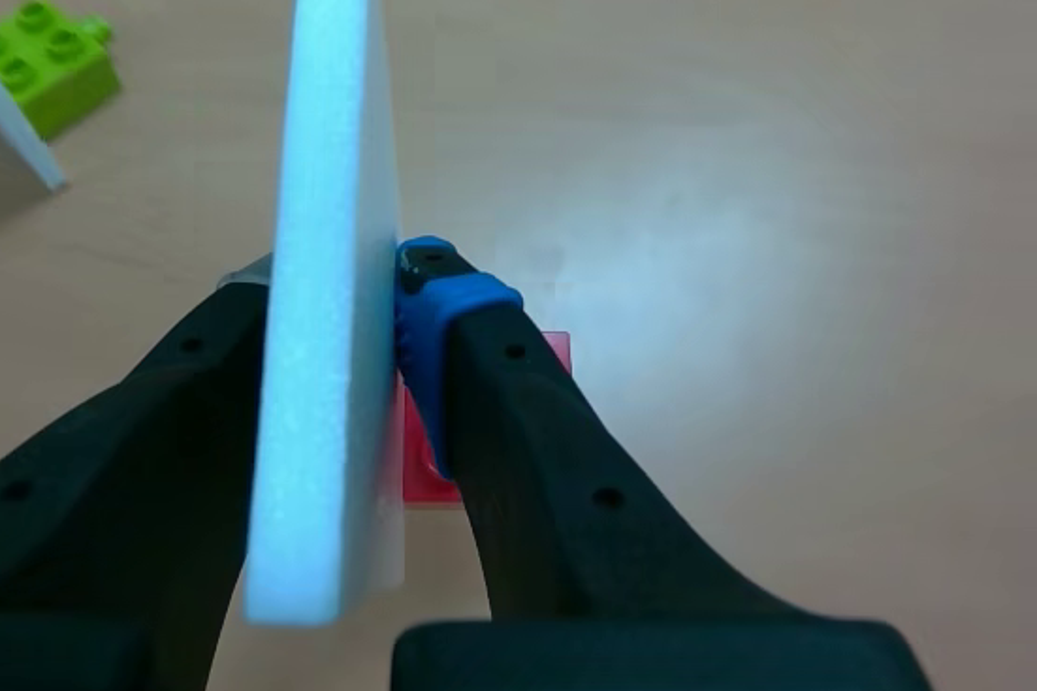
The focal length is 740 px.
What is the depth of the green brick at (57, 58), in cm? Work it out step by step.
True size ≈ 3.8 cm
Opposite edges: (21, 5), (93, 110)
Size in the image = √((93 − 21)² + (110 − 5)²) = 127 px
Distance from the camera = focal length × true size ÷ size in the image = 740 × 3.8 ÷ 127 = 22.1 cm
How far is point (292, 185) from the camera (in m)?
0.078
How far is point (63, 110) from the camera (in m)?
0.227
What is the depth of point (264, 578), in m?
0.064
